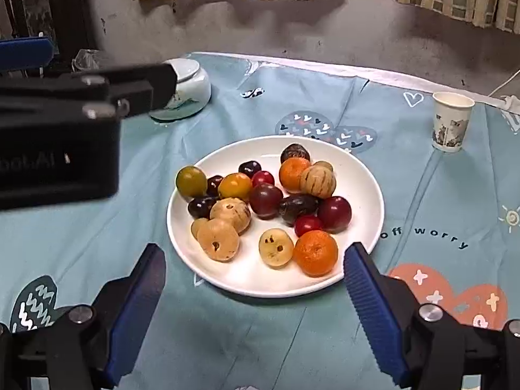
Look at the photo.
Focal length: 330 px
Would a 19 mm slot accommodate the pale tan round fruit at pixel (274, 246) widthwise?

Nope.

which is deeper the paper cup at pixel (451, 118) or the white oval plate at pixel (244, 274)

Probably the paper cup.

